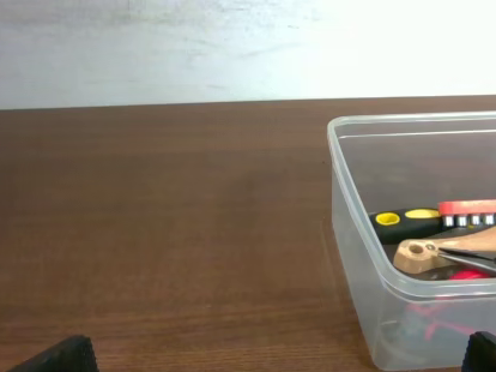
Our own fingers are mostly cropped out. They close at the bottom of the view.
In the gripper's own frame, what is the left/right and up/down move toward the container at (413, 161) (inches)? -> right 4.5, down 1.4
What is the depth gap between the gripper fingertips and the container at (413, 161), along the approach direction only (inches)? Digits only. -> 10.3
